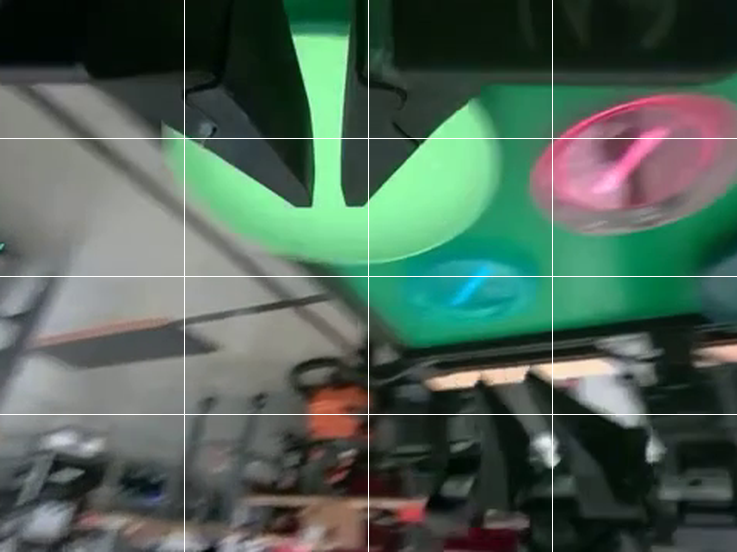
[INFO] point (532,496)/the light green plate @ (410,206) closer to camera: point (532,496)
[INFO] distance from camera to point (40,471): 4962 mm
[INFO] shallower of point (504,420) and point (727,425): point (504,420)
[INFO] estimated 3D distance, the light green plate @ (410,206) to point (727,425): 422 mm
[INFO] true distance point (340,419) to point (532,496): 2982 mm
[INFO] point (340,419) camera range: 3159 mm
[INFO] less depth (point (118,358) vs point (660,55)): point (660,55)
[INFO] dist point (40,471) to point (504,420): 6026 mm
